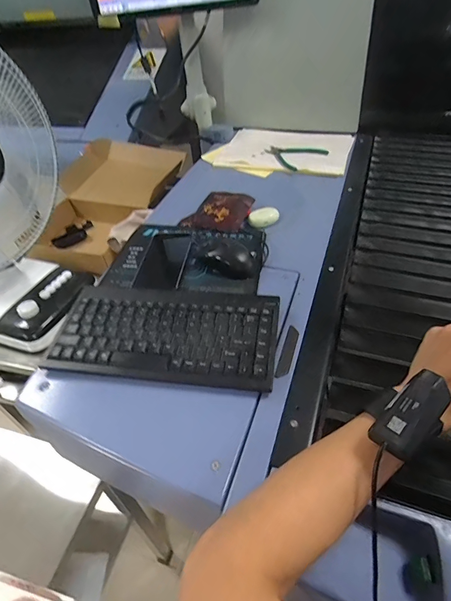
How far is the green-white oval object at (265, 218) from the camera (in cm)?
73.3
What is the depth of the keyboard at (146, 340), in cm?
49.2
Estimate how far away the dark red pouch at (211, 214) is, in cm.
73.7
